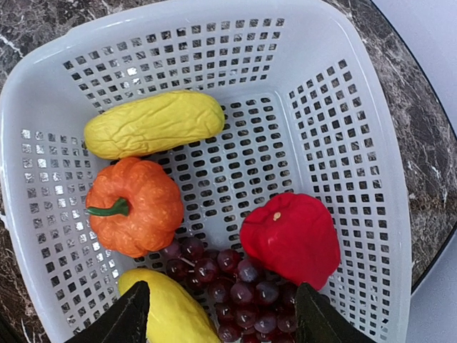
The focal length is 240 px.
> how far do my fingers have to go to hit the white basket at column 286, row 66, each way
Answer in centimeters. Say it as you would aloud.
six centimetres to the right, nine centimetres up and sixteen centimetres forward
> would 5 centimetres of forward travel leave the gripper short of the orange pumpkin
(Y/N)
Y
> How far does the orange pumpkin sit to either side of the jaws? Answer in centimeters. Say it as you would aloud.
six centimetres to the left
> Gripper aimed at the red pepper, within 3 centimetres? (Y/N)
N
> How far does the red pepper lie from the point of view of this shot? Answer in centimeters. Say it as you would aloud.
seventeen centimetres
